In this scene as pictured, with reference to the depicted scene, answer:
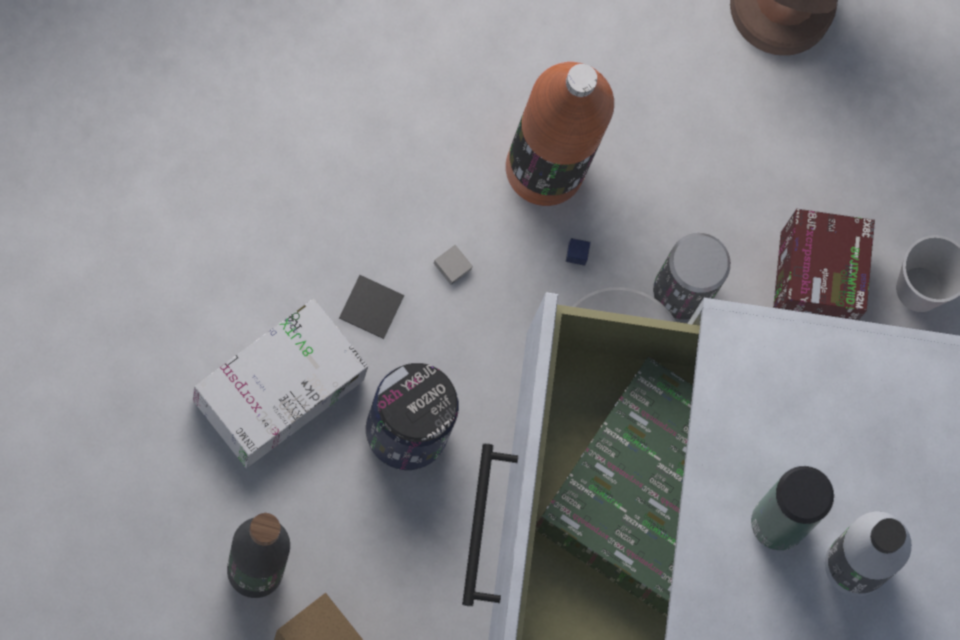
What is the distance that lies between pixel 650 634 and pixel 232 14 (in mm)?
911

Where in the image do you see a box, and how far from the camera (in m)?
[279, 383], 3.766 m

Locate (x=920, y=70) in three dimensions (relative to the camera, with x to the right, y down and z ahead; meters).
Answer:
(0.493, -0.279, 3.999)

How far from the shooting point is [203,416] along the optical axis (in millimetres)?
3814

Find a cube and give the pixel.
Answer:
(578, 251)

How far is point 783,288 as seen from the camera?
3856mm

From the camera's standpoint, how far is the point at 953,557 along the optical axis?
333.1 cm

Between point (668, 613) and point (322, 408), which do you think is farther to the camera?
point (322, 408)

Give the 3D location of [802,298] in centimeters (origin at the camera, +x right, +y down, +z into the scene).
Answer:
(34.4, -2.3, 381.9)

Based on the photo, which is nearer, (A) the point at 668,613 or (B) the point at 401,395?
(A) the point at 668,613

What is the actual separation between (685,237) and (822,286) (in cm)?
16.0

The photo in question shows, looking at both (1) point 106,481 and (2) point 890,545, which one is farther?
(1) point 106,481

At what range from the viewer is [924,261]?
3921 millimetres

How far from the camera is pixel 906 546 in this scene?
3.21m

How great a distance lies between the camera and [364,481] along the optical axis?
3.81 metres

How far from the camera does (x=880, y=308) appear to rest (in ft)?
12.87

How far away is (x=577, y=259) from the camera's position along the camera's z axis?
388.2cm

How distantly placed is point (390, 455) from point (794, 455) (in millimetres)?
580

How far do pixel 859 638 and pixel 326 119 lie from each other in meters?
0.95
